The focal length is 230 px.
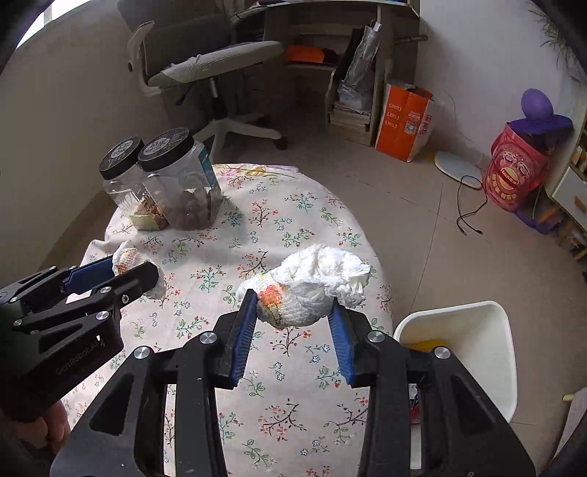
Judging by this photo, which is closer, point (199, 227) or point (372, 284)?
point (372, 284)

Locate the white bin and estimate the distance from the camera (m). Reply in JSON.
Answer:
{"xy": [477, 330], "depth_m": 0.274}

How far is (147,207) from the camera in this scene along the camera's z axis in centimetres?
35.4

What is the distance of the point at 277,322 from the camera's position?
10.9 cm

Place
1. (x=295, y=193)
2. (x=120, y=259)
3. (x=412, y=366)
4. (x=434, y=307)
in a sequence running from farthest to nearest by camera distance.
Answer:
(x=434, y=307)
(x=295, y=193)
(x=120, y=259)
(x=412, y=366)

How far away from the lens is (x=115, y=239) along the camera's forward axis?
0.355m

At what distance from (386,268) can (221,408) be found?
0.543 m

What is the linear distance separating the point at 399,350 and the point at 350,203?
2.399ft

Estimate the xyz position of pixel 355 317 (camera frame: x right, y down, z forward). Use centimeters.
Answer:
(2.7, 3.3, 9.1)

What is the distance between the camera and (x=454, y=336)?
1.065 ft

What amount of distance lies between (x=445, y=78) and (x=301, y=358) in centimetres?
124.7

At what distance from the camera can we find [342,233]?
36.7cm

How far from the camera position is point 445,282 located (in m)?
0.550

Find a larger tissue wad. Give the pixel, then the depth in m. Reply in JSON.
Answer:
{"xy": [312, 286], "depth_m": 0.101}

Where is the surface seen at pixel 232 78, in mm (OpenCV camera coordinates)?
(-346, -906, 1000)

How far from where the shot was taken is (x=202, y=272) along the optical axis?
1.071 feet

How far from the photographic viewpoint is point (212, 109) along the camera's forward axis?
901 millimetres

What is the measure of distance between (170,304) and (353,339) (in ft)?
1.017

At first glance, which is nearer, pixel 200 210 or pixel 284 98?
pixel 200 210
